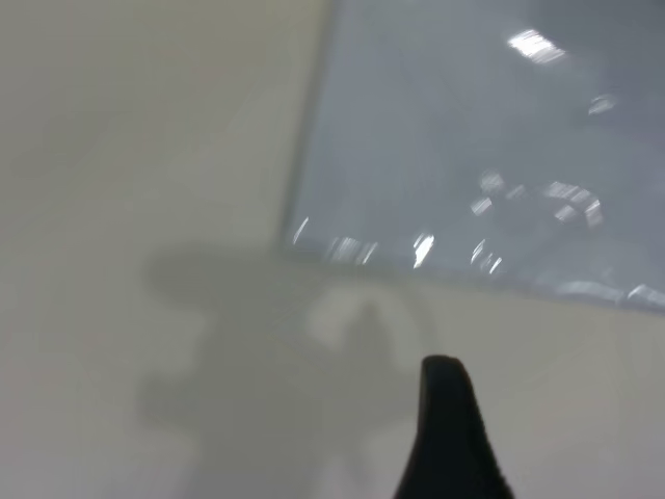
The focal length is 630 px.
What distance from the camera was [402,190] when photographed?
0.373m

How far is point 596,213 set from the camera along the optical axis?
383 millimetres

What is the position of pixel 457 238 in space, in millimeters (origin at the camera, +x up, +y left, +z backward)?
(11, -69, -374)

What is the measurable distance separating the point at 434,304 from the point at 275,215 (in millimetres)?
105

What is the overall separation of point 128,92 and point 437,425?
1.031 ft

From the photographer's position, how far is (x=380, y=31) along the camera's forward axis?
0.378 m

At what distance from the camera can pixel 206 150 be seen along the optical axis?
1.190 ft

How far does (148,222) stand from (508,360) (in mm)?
221

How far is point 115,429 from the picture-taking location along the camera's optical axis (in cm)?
34.6

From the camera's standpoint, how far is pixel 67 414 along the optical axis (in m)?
0.344

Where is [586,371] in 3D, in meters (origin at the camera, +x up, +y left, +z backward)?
(-0.067, -0.145, -0.377)

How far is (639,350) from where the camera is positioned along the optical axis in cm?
38.0

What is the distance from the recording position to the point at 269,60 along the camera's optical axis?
370 millimetres

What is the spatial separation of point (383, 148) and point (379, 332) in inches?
4.24

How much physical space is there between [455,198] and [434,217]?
1.7cm

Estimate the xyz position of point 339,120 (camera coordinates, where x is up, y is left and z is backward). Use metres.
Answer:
(0.080, 0.000, -0.372)

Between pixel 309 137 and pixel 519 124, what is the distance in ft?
0.413

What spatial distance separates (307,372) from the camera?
0.360 metres
